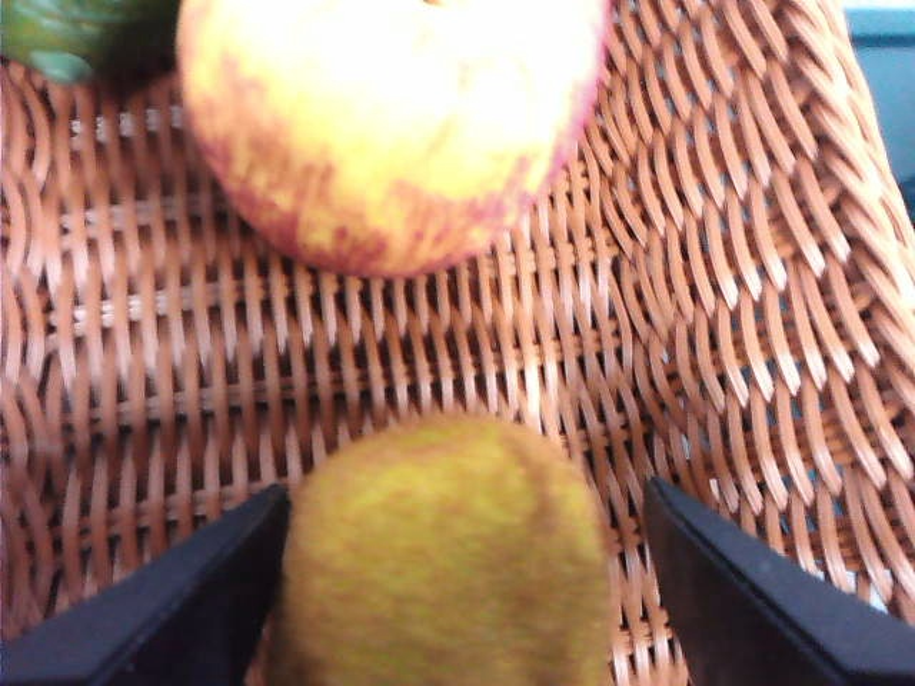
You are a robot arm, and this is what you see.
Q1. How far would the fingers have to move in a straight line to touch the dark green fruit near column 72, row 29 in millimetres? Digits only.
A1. 113

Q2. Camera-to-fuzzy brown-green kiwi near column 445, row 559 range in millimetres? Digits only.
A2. 90

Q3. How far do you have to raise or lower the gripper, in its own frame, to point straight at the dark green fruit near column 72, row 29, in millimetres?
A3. 83 up

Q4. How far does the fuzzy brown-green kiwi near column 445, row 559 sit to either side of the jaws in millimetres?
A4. 4 to the left

